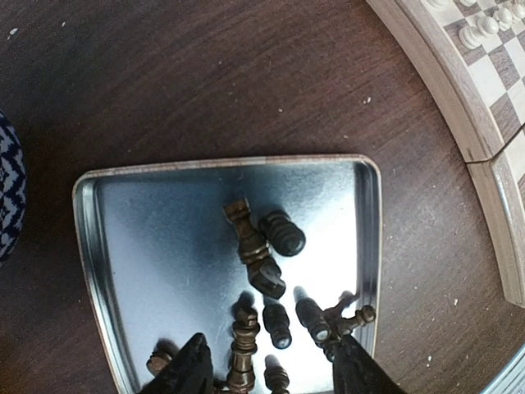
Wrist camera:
end effector to the metal tray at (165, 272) axial: 53 millimeters
left or right from the jaws to the metal tray: left
